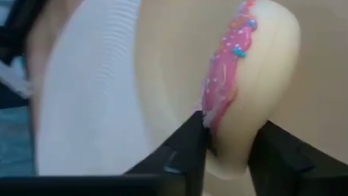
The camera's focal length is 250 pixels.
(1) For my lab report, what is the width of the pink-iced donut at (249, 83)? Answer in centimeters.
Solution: 2.6 centimeters
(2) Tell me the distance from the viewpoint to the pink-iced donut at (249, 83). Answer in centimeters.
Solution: 8.1 centimeters
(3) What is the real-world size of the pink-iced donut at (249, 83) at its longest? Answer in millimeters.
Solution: 56 millimeters
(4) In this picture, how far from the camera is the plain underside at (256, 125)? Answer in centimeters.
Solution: 8.5 centimeters
